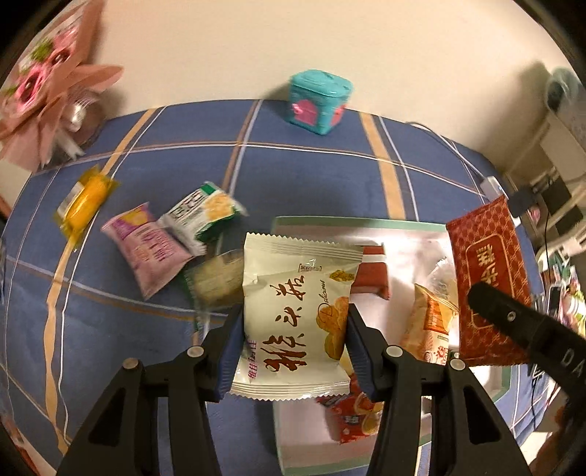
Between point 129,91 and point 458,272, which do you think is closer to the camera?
point 458,272

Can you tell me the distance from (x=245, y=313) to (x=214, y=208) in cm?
13.6

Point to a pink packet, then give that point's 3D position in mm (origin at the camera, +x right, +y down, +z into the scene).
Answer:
[150,249], at (-130, -2, 178)

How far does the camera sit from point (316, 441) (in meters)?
0.15

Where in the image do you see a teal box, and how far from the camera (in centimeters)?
(319, 103), 26.3 centimeters

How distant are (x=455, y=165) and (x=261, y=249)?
437mm

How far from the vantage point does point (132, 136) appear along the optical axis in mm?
291

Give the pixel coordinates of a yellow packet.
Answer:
(82,205)

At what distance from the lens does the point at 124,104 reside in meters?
0.31

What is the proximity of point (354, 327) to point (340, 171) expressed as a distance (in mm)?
230

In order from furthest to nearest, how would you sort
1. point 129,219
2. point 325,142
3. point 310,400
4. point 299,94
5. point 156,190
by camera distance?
point 325,142 > point 299,94 > point 156,190 > point 129,219 > point 310,400

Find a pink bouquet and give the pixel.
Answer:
(48, 88)

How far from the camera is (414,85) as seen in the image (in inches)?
11.74

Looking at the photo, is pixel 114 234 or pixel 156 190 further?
pixel 156 190

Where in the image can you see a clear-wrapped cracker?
(216, 278)

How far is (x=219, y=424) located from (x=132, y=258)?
0.17m

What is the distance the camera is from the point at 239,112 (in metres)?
0.33

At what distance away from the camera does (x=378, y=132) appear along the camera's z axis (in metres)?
0.34

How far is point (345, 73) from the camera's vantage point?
303mm

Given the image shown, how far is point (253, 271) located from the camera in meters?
0.12

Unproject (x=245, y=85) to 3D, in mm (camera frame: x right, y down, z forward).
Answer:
(-86, -306, 328)

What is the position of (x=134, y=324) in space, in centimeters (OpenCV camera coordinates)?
(-15.4, 7.2, 17.3)

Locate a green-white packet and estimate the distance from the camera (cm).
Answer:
[201, 216], 20.2 cm
